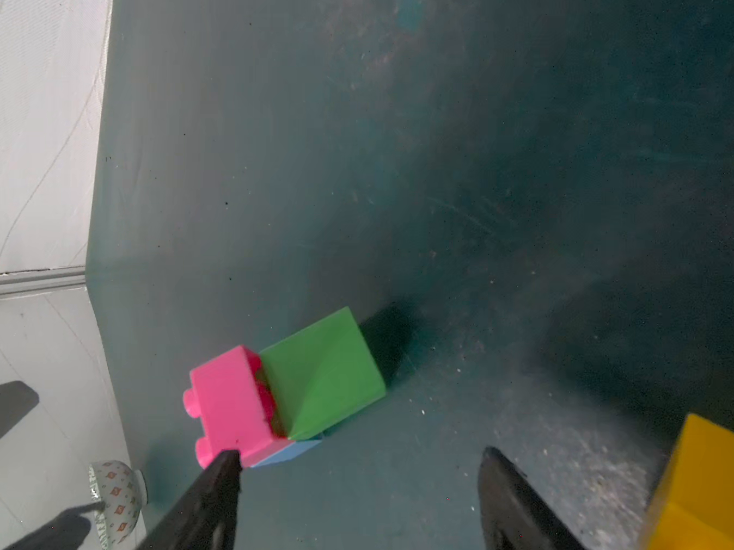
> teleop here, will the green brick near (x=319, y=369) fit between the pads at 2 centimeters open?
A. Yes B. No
B
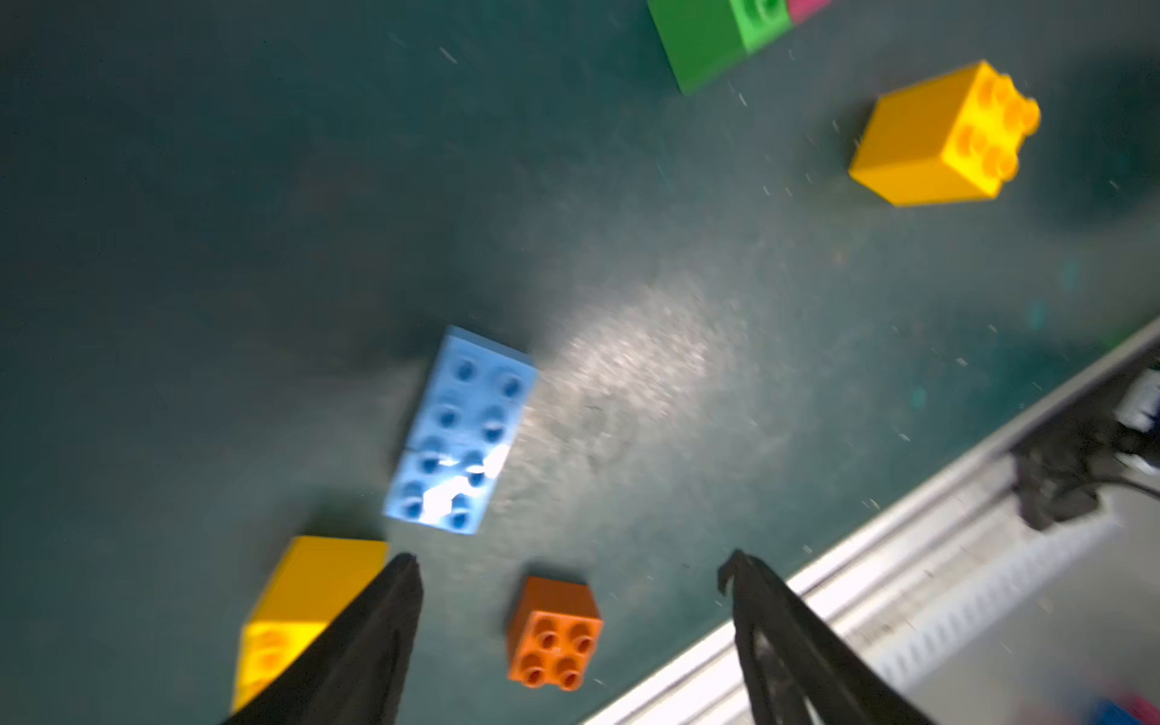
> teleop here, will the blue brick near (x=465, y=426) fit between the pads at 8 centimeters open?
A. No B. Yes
B
